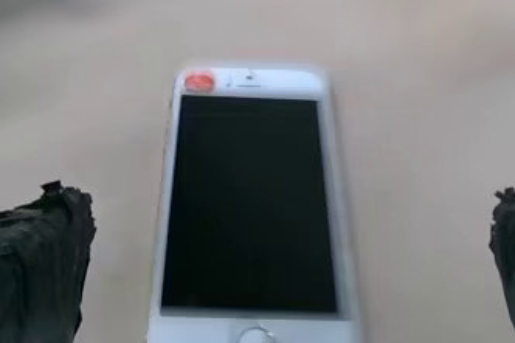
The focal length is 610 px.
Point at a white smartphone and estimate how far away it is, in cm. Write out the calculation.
Pixel: (292, 281)
Opposite edges: (158, 225), (346, 225)
Apparent size = 346 - 158 = 188 px
Real size ~ 5.5 cm
Distance = focal length * real size / apparent size = 610 * 5.5 / 188 = 17.8 cm
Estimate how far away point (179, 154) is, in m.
0.199
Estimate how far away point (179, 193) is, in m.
0.189
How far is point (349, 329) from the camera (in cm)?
16.0
